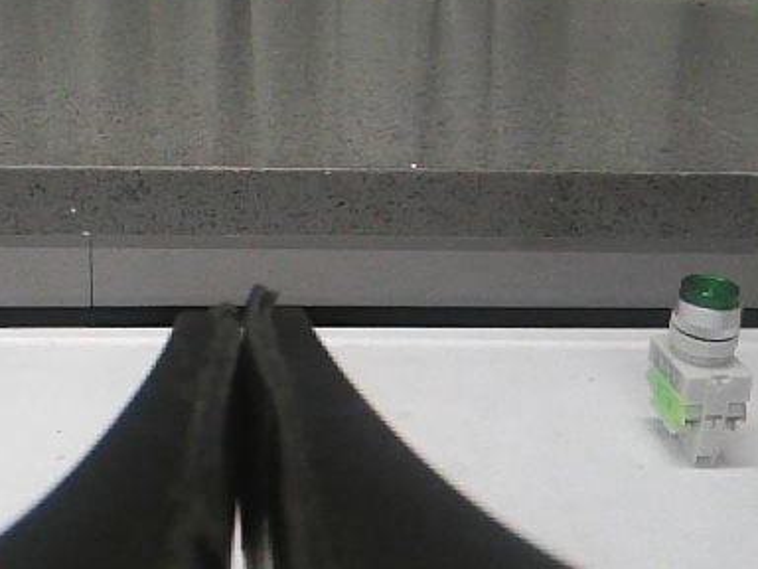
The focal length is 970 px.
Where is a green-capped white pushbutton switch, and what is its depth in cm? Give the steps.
Location: (699, 382)
Edges: (699, 275), (699, 465)
Span in the image = 465 − 275 = 190 px
Physical span ≈ 8.4 cm
Depth = focal length × physical span / span in the image = 970 × 8.4 / 190 = 42.9 cm
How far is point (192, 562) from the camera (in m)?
0.07
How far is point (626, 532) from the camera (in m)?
0.39
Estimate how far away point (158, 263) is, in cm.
53.9
